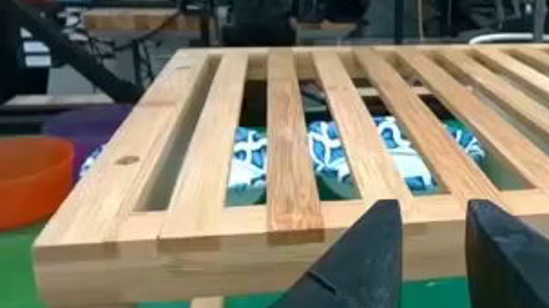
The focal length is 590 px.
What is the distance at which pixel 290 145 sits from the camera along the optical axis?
0.708ft

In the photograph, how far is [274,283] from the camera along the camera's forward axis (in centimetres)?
16.2

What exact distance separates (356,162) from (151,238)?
0.073 metres

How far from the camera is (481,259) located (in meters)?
0.089

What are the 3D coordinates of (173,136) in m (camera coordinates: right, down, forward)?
(-0.037, -0.007, 0.238)

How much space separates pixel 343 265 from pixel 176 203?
104 millimetres

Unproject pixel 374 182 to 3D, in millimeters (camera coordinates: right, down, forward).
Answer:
(32, 9, 184)

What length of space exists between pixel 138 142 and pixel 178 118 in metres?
0.032

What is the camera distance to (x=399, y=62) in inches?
13.85

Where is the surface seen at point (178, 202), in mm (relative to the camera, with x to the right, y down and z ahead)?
(-26, 14, 177)

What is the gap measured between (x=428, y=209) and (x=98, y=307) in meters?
0.091

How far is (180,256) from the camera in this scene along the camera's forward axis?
15.9 centimetres

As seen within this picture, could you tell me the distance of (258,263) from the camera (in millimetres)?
160

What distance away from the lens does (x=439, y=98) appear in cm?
27.1

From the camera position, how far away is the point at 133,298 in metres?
0.164

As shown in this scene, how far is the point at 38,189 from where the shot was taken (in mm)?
548
